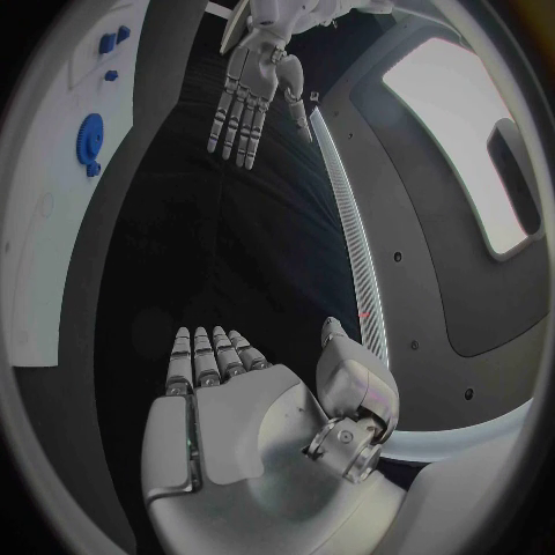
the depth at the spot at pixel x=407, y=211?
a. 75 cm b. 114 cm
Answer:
b
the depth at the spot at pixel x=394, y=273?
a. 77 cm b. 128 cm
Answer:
b
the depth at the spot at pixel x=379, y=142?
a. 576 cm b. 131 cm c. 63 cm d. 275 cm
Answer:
b
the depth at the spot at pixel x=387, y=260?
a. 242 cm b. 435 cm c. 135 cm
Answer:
c
